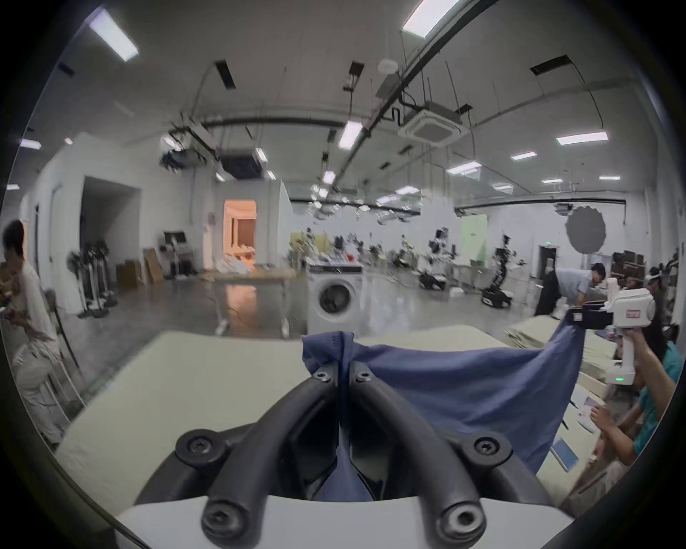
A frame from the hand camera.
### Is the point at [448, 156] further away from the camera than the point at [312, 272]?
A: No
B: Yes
B

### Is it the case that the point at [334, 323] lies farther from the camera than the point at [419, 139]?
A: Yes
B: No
B

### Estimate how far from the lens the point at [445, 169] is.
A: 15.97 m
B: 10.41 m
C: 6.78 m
C

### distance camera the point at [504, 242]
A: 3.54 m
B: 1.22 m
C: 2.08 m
A

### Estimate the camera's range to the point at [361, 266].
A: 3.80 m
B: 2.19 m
B

